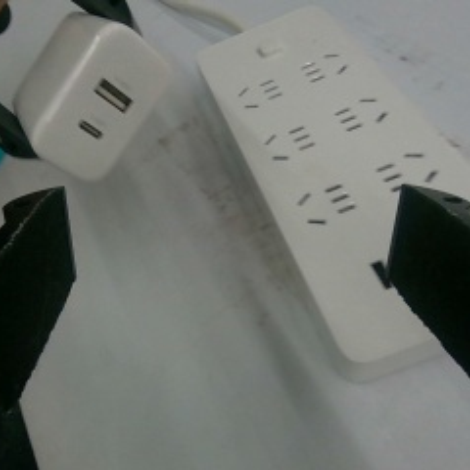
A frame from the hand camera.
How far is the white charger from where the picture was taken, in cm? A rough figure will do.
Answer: 15 cm
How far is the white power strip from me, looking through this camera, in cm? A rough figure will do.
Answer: 21 cm
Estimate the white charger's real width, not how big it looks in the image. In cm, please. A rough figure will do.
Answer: 5 cm
